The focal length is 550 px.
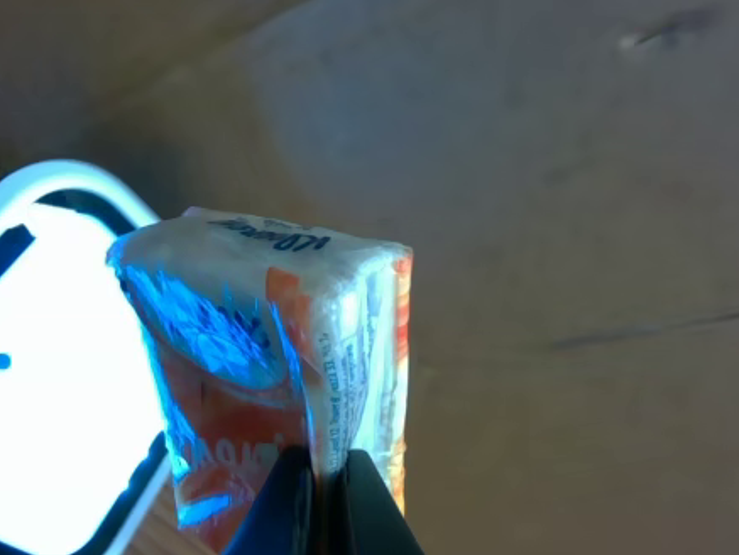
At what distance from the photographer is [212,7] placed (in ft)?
0.521

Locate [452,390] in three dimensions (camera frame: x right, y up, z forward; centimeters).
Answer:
(3.4, -4.6, 23.0)

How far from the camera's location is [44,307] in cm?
12.6

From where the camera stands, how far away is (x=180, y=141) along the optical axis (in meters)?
0.187

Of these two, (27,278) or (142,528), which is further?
(142,528)

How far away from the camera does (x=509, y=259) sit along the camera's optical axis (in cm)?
18.8

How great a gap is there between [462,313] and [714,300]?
0.080 metres

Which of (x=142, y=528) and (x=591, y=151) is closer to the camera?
(x=591, y=151)

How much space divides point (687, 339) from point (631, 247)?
4.2 centimetres

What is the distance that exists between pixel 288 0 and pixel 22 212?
9.2 cm

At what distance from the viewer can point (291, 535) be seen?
0.209 ft

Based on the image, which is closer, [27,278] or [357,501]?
[357,501]

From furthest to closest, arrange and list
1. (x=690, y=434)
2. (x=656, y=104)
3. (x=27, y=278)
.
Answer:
1. (x=690, y=434)
2. (x=656, y=104)
3. (x=27, y=278)

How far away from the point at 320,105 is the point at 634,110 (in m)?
0.089

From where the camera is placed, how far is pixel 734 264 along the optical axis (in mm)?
173

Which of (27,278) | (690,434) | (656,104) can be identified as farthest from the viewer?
(690,434)

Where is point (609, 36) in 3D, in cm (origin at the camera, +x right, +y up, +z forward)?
(6.1, 6.2, 14.4)

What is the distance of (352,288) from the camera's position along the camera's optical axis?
8.5 cm

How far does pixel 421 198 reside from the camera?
182mm

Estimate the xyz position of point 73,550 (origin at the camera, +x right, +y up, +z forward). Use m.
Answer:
(-0.073, -0.067, 0.129)

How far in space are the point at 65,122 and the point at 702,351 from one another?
23.7 centimetres

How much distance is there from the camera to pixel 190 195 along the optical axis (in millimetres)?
199

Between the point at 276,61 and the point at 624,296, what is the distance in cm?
13.6
